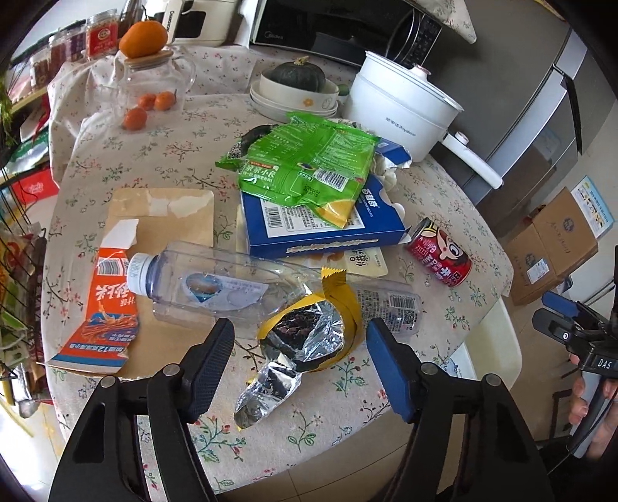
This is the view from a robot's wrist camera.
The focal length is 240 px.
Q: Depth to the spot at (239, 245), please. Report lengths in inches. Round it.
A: 9 inches
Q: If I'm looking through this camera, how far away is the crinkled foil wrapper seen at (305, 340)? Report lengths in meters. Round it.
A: 0.11 meters
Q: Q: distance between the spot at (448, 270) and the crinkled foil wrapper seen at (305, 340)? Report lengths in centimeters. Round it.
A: 23 centimeters
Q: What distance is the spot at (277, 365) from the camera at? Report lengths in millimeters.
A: 121 millimeters
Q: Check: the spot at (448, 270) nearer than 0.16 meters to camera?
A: no
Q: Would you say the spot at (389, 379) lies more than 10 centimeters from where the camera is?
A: no
